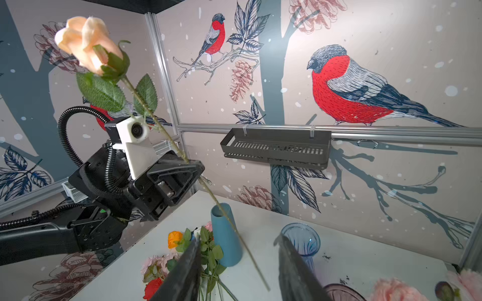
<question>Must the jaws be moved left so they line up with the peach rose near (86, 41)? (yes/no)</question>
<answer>Yes.</answer>
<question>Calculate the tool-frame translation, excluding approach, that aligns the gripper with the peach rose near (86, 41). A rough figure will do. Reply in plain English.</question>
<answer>The in-plane displacement from the gripper axis to the peach rose near (86, 41) amounts to 15 cm to the left and 10 cm up.</answer>
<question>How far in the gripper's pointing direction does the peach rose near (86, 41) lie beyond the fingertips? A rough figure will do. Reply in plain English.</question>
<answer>The forward offset of the peach rose near (86, 41) from the gripper's fingertips along the tool axis is 13 cm.</answer>
